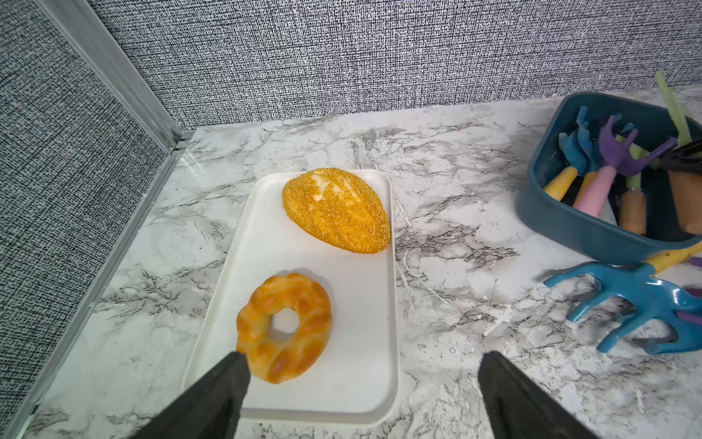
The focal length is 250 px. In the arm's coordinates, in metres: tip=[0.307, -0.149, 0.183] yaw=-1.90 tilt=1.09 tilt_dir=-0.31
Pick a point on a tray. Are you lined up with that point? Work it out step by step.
Tray: pixel (361, 304)
Going straight down, the gripper lands at: (367, 391)
Error right in the picture ≈ -0.005 m
Error up in the picture ≈ 0.080 m
Picture right, in the arm's axes = (cos(yaw), sin(yaw)) = (cos(-1.90), sin(-1.90)) = (-0.323, -0.946)
Picture up, in the arm's axes = (-sin(yaw), cos(yaw)) = (0.946, -0.323)
Move = error right × picture right + error up × picture up = -0.005 × (-0.323, -0.946) + 0.080 × (0.946, -0.323) = (0.077, -0.021) m
Goal = tip + move = (0.307, -0.149) + (0.077, -0.021) = (0.384, -0.170) m
Length of the move = √(0.077² + (-0.021)²) = 0.080 m
Lined up (within 0.02 m)? 0.080 ≥ 0.02, so no
